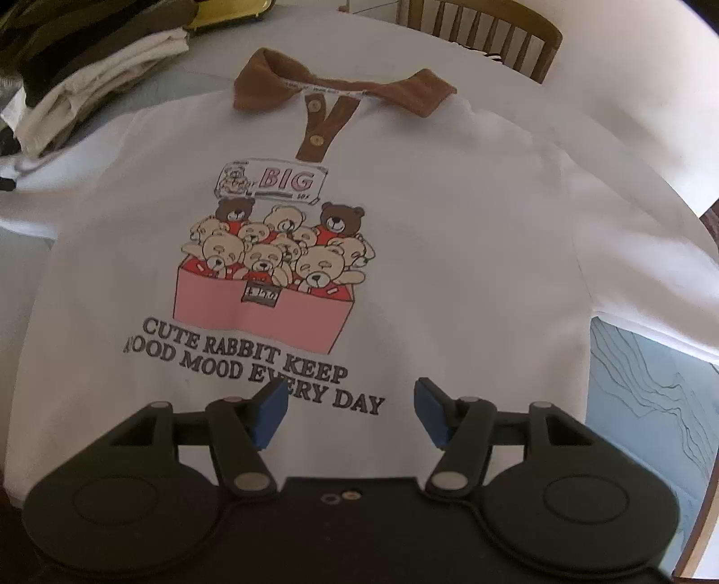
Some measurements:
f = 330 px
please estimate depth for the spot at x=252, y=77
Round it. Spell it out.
twenty-seven centimetres
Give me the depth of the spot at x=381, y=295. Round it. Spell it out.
twenty-one centimetres
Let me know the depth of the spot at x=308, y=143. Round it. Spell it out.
twenty-six centimetres
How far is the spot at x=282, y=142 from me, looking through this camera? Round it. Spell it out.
twenty-six centimetres
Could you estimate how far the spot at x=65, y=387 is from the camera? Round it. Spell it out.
eighteen centimetres
